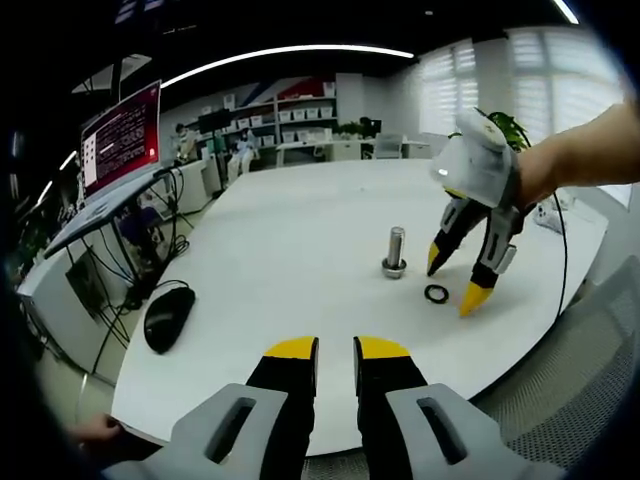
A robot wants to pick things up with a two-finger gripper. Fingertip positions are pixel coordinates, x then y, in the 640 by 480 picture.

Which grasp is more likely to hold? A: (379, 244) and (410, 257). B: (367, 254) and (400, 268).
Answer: A

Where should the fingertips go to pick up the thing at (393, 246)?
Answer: [[381, 252], [409, 248]]

